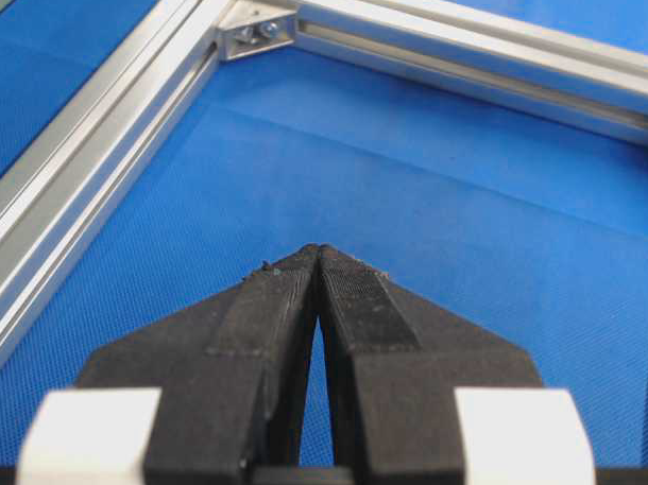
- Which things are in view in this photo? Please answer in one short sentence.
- The photo shows a blue textured surface, silver metal rails, a metal corner bracket and two dark gripper fingers.
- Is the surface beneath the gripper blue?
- Yes, it is blue.
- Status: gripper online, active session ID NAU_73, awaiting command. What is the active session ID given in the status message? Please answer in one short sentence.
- The active session ID is NAU_73.
- Estimate the distance between the camera and the corner bracket located at (259,31). In inches, please. Format: JSON
- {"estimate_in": 12.6}
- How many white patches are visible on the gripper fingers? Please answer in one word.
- Two
